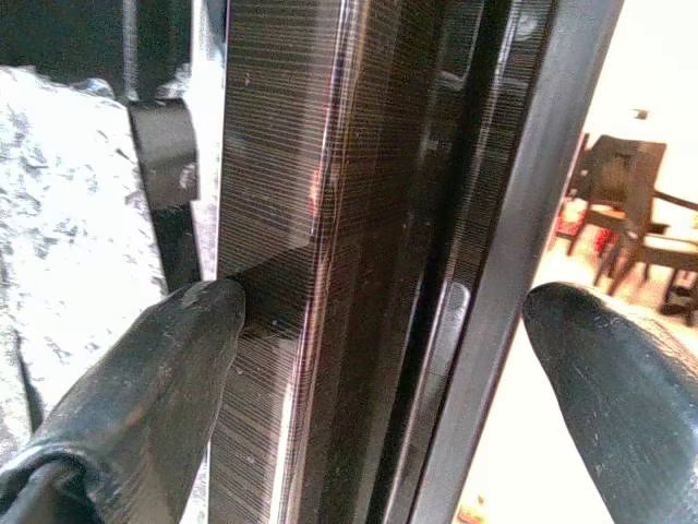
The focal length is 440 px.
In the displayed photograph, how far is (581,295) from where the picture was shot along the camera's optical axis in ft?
0.298

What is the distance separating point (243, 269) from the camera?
3.93 inches

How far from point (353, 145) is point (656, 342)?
62 mm

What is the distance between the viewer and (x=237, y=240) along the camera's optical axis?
0.101 metres

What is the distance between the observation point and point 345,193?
0.085 metres

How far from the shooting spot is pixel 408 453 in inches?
6.03

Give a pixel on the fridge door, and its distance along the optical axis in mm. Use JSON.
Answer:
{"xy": [328, 218], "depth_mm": 86}

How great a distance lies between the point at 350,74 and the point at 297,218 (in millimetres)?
29

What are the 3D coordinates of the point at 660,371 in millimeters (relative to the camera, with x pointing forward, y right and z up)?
(67, 47, -17)

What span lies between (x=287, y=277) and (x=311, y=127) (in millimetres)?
31

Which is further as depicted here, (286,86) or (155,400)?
(286,86)

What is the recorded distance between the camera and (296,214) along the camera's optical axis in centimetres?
8.8

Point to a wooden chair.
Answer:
[627, 218]

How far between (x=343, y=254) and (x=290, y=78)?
0.117 feet

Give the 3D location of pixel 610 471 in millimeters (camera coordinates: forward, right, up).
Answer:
(68, 40, -33)

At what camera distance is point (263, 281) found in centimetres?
9.6

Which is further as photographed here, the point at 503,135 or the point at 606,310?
the point at 503,135

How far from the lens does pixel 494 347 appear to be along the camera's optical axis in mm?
119

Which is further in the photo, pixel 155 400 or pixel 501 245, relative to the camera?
pixel 501 245
